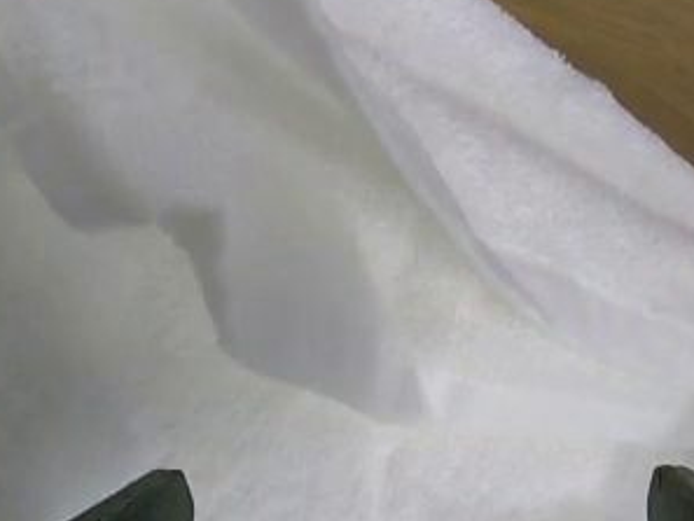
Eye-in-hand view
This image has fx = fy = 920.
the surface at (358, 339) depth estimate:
189 millimeters
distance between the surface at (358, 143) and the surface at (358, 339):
40 millimeters
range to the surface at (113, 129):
154 millimeters
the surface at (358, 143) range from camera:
183 millimeters
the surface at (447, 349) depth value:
205 millimeters
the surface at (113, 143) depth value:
154 millimeters
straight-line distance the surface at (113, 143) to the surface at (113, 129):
2 millimeters
